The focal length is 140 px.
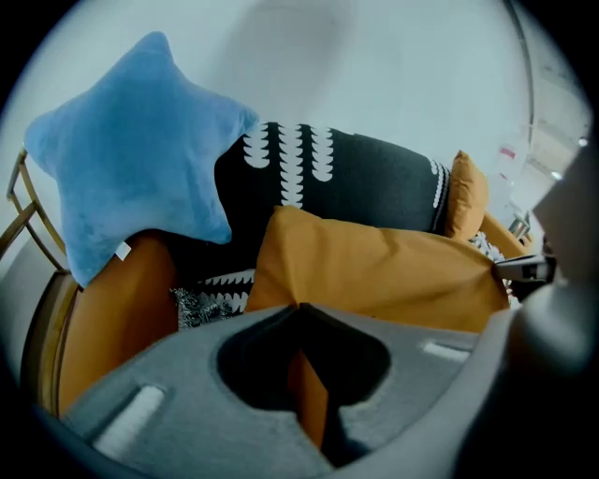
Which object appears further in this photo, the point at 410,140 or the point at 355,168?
the point at 410,140

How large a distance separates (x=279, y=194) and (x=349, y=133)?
21.7 cm

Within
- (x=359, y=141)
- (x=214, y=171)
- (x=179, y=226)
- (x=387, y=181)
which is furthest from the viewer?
(x=387, y=181)

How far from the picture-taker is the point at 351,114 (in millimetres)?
268

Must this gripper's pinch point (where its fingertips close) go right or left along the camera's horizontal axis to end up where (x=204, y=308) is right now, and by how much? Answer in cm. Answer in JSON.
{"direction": "left", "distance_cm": 20.3}

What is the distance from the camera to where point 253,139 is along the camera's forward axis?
8.46 inches

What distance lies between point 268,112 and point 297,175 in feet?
0.464

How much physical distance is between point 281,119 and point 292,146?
6.9 cm

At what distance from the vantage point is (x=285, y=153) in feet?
0.785

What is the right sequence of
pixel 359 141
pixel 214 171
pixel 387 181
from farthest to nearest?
pixel 387 181 → pixel 359 141 → pixel 214 171

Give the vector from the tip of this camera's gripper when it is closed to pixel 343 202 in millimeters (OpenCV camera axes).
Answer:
(93, -137, 204)

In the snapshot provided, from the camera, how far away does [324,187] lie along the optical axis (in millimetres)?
286

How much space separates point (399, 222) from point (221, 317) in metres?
0.555

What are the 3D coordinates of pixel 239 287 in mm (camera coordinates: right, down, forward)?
(-146, 118, 312)

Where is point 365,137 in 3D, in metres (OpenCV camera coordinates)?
(0.156, -0.242, 0.279)

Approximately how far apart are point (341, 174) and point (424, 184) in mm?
353

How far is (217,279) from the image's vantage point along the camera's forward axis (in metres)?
0.296

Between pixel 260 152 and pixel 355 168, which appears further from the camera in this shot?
pixel 355 168

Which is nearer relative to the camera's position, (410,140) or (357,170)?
(357,170)

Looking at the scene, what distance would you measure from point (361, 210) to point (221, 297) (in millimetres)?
397

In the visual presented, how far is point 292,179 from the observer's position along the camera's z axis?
0.261m

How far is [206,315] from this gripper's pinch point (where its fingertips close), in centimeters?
25.4

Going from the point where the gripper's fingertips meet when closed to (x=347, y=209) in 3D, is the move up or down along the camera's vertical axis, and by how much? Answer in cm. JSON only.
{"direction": "up", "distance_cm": 12.4}

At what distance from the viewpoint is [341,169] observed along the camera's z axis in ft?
0.922

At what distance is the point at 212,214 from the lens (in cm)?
18.3

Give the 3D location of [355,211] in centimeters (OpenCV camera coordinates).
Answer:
(13.6, -6.6, 33.4)

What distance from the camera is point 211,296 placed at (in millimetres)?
269
